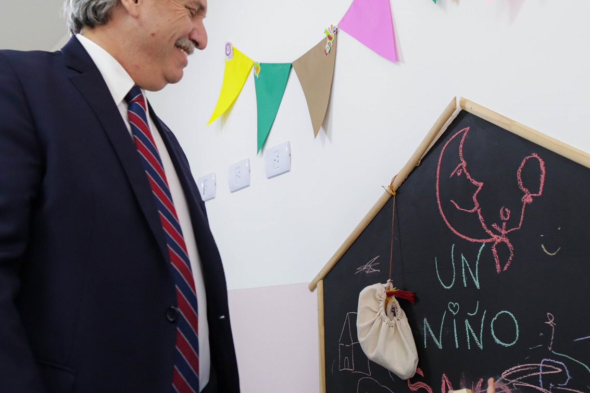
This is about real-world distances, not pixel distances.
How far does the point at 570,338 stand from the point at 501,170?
38cm

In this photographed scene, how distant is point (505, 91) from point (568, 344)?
1.84 feet

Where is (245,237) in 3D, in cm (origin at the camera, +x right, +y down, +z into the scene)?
(-18, 15, 230)

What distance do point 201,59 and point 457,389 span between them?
1.89 m

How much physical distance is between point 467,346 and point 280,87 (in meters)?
1.13

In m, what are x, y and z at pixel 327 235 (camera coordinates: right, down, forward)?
(0.10, 0.12, 1.85)

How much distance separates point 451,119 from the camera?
1.44 metres

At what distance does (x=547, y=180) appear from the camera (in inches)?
47.9

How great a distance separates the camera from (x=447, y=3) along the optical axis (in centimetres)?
150

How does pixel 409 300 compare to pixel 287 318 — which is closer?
pixel 409 300

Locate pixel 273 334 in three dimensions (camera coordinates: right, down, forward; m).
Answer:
(-0.07, 0.48, 2.09)

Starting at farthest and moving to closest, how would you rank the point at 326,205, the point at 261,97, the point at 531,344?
the point at 261,97
the point at 326,205
the point at 531,344

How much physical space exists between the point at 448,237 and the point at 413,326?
24cm

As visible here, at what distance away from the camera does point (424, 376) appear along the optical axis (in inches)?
55.8

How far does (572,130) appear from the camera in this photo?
1198 millimetres

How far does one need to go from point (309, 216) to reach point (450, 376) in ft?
2.43

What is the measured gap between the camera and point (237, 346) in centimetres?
233

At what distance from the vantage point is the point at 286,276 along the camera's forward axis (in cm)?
205

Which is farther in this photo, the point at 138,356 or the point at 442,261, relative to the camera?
the point at 442,261

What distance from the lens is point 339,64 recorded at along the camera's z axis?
1.84m

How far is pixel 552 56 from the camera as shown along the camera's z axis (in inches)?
49.3

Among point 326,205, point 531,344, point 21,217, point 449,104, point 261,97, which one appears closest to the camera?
point 21,217

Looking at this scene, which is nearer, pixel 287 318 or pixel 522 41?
pixel 522 41
